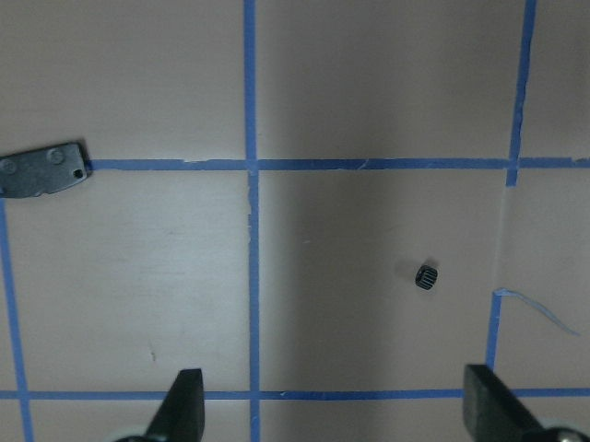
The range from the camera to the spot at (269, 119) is 39.1 centimeters.
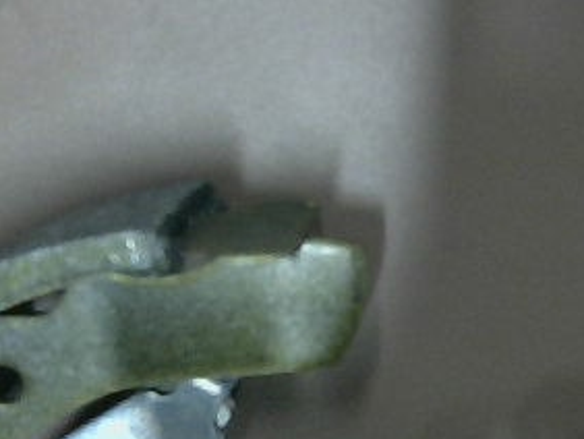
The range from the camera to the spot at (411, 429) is 16.5 centimeters.
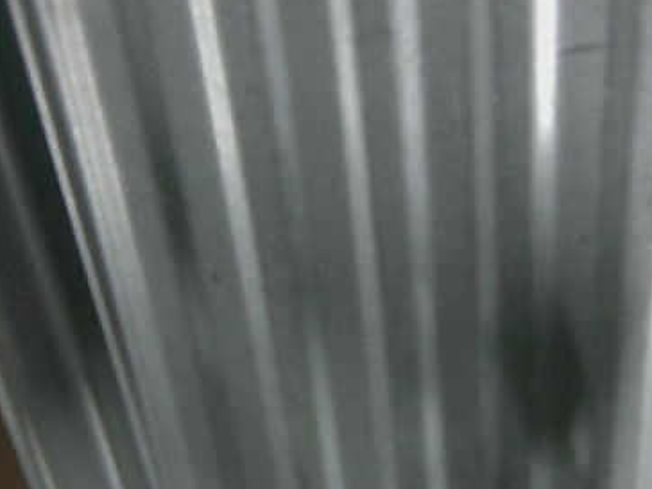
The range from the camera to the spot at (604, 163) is 13.0 centimeters.
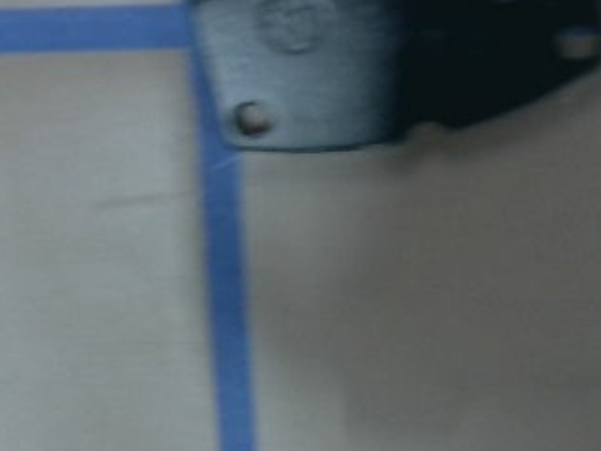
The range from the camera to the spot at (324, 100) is 20.0 centimeters.
